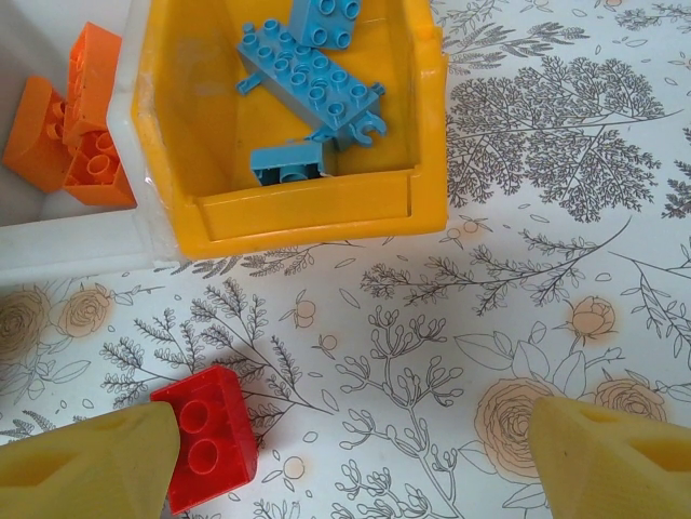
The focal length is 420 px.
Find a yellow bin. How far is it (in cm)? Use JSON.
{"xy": [200, 130], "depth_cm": 20.2}
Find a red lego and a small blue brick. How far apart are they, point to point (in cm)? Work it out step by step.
Red lego: at (217, 460), depth ≈ 16.2 cm
Small blue brick: at (322, 24), depth ≈ 22.8 cm
Difference in the image plane ≈ 20.9 cm
Depth difference = 22.8 − 16.2 = 6.6 cm
Straight-line distance = √(difference in the image plane² + depth difference²) = √(20.9² + 6.6²) = 21.9 cm
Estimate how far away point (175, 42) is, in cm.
18.7
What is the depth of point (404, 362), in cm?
18.8
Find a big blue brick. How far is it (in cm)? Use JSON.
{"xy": [320, 92], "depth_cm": 22.8}
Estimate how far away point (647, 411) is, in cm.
16.6
